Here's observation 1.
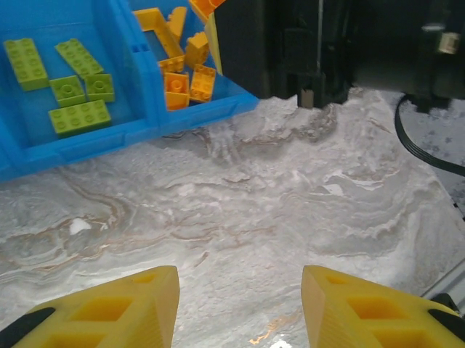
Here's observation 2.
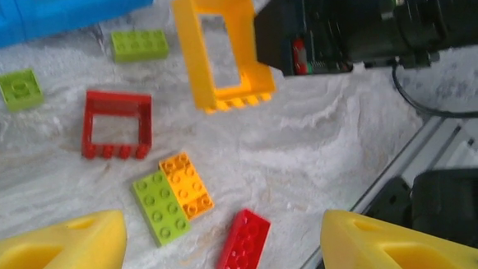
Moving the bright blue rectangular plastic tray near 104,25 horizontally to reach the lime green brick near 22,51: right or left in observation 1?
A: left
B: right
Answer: A
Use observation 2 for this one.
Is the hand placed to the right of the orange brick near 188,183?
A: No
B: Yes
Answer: B
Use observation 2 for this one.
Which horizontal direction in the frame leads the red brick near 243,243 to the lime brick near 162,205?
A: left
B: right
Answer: A
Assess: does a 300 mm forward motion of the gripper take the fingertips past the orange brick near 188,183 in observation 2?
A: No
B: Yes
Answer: B
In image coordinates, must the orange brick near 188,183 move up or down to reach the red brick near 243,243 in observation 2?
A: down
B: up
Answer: A
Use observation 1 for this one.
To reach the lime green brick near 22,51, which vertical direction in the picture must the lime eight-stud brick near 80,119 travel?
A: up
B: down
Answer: A
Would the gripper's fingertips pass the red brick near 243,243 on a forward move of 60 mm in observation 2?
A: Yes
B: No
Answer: B
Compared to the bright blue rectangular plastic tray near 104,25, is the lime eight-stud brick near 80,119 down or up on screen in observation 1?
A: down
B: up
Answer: A
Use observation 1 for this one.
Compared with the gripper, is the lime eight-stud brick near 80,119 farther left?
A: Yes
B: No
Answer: A
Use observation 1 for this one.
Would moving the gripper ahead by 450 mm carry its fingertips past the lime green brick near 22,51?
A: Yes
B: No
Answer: A
